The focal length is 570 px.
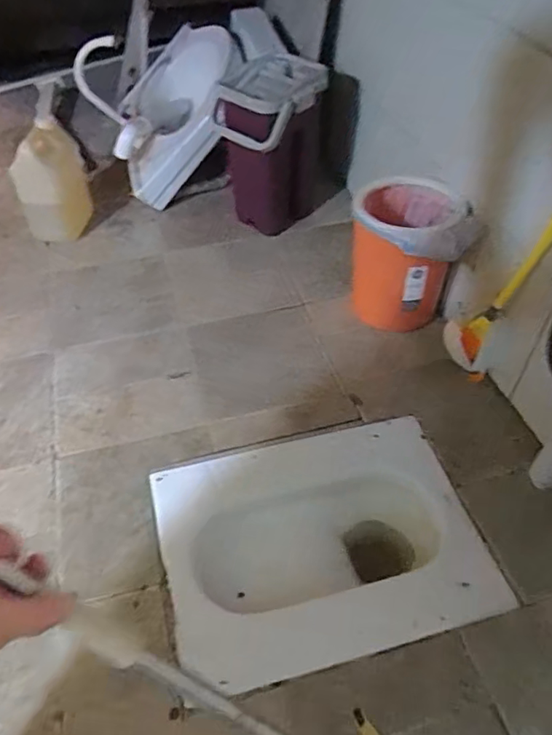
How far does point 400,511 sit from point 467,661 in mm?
284

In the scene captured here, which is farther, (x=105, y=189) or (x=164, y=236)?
(x=105, y=189)

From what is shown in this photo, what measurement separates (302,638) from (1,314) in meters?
0.996

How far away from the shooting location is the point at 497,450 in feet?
3.487

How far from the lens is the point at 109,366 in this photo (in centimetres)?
124.5

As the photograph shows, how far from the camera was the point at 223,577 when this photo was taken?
994mm

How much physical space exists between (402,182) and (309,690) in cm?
97.8

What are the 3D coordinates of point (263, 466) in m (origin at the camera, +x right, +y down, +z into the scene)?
(-0.024, 0.185, 1.061)

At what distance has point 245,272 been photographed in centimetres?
150.5

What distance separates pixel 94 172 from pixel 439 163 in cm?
107.9

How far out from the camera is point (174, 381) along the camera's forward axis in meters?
1.199

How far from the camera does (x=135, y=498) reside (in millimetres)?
1015

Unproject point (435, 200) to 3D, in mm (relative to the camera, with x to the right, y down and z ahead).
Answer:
(334, -351, 1188)

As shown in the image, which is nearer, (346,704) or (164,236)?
(346,704)

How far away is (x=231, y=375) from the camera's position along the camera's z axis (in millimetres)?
1232

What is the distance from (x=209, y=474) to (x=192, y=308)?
469 millimetres

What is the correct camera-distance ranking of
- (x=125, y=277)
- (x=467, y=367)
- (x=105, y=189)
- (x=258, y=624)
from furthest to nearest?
(x=105, y=189), (x=125, y=277), (x=467, y=367), (x=258, y=624)

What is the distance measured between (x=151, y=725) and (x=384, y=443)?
1.973 feet

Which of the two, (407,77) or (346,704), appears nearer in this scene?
(346,704)

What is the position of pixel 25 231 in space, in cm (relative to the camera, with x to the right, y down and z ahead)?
(-67.4, -36.5, 152.0)

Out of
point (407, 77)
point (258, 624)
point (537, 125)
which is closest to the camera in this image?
point (258, 624)

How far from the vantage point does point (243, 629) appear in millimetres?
876

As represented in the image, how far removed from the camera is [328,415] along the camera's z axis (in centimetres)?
113.9
